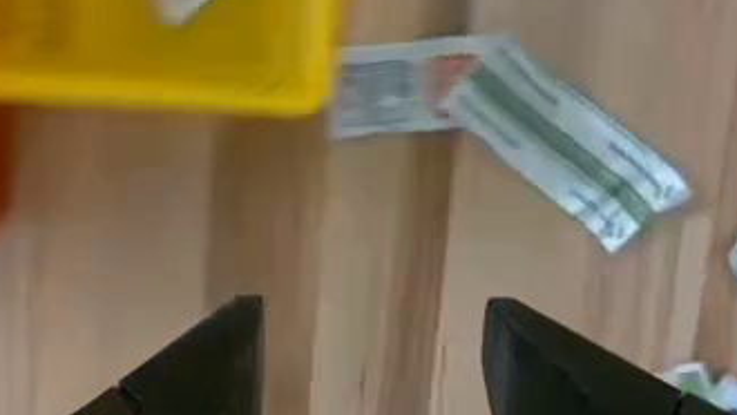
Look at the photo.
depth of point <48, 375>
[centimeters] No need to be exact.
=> 28 centimeters
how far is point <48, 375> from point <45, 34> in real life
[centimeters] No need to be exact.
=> 13 centimeters
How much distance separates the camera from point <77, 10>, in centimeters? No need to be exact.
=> 25 centimeters
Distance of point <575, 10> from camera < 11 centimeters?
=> no
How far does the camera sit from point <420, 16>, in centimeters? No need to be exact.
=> 26 centimeters
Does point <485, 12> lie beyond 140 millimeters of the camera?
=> yes
